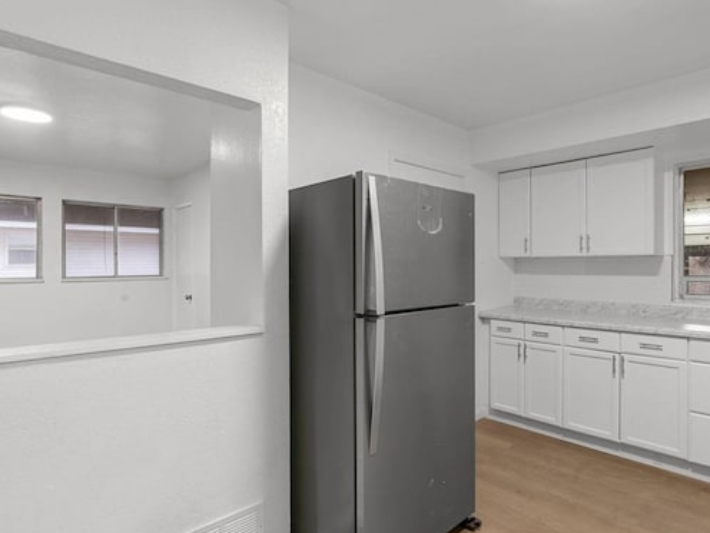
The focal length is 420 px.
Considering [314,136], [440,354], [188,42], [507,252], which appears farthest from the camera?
[507,252]

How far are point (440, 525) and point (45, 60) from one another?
325 cm

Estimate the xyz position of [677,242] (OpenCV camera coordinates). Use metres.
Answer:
(2.53, -0.18, 3.08)

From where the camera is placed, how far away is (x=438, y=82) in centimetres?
269

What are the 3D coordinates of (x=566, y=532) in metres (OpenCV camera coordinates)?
(1.07, 1.34, 2.07)

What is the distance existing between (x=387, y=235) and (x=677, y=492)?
7.90 feet

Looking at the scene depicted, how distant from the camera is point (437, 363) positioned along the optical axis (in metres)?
2.00

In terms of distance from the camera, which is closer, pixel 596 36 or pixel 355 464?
pixel 355 464

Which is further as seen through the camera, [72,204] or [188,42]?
[72,204]

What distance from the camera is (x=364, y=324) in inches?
68.3

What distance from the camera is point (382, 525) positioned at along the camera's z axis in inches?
70.2

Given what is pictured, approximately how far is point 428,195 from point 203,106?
212cm

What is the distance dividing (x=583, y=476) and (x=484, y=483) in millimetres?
657

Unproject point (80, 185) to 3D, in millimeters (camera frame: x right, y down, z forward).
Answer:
(-3322, -994, 5413)

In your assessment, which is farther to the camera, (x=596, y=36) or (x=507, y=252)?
(x=507, y=252)

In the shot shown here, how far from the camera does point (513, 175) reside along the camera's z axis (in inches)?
149

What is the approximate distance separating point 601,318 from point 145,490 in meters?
3.17

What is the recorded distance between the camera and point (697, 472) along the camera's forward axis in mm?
2549

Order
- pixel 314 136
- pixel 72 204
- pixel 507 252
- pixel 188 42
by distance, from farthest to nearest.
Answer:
1. pixel 72 204
2. pixel 507 252
3. pixel 314 136
4. pixel 188 42

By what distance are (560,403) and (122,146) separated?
4.70m

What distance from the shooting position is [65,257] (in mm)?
5414

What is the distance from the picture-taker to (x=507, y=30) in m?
2.06

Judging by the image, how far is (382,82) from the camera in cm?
271
